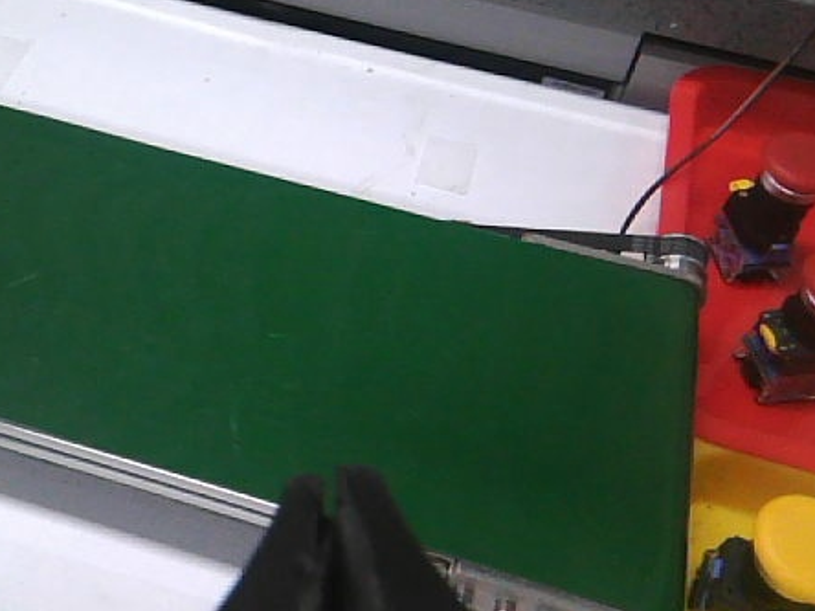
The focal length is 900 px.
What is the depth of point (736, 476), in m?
0.39
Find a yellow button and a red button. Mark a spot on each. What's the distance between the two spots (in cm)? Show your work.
Yellow button: at (812, 551), depth ~ 30.8 cm
Red button: at (803, 162), depth ~ 42.2 cm
Gap in the image plane ~ 15.8 cm
Depth gap = 42.2 - 30.8 = 11.4 cm
Distance = sqrt(gap in the image plane**2 + depth gap**2) = sqrt(15.8**2 + 11.4**2) = 19.5 cm
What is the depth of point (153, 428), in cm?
33.1
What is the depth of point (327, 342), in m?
0.36
